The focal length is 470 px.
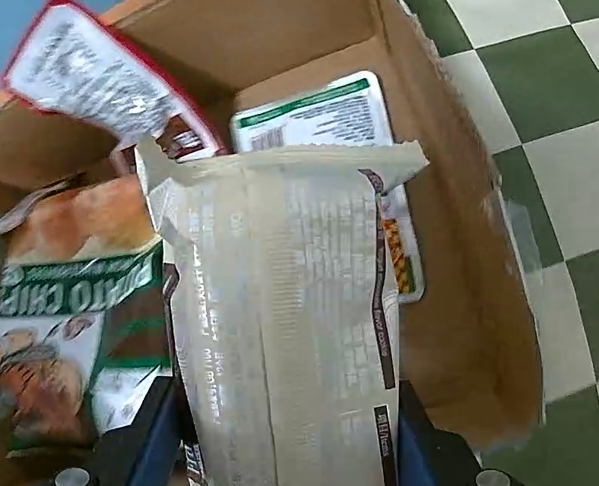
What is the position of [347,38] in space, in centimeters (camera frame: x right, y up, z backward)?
(3.3, 13.7, -29.3)

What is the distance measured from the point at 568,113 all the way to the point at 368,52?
0.449 feet

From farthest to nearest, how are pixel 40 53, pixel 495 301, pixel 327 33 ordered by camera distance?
1. pixel 327 33
2. pixel 40 53
3. pixel 495 301

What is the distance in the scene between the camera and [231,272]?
0.319 feet

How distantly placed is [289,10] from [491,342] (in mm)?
222

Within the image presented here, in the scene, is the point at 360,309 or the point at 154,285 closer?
the point at 360,309

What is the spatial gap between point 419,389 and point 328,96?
0.19m

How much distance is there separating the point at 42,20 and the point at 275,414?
248 mm

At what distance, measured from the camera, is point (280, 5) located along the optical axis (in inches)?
9.88

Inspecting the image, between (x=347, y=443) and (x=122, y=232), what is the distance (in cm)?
20.1

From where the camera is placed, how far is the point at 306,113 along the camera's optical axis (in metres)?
0.30

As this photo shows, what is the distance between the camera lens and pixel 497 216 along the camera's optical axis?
0.16m

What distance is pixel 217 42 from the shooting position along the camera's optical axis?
0.27 meters

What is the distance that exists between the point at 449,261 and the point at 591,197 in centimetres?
10.0

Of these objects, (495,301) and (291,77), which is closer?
(495,301)

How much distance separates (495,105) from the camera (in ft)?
0.89

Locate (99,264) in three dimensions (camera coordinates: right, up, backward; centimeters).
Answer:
(-11.5, -1.2, -25.4)

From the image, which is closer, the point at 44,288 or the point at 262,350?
the point at 262,350

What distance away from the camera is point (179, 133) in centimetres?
28.4

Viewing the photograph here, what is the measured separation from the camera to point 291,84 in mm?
307

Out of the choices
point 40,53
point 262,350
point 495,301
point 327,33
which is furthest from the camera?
point 327,33

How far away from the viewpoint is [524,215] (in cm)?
25.5

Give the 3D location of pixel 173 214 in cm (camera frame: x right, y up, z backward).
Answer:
(-2.7, 0.6, -10.0)
